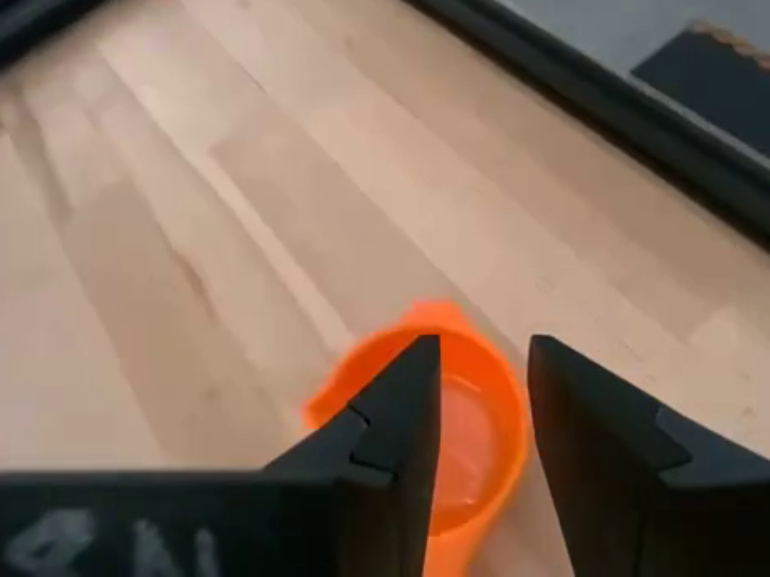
The Euclidean distance from the gripper fingertips to the orange cup at (483, 402) is 69mm.
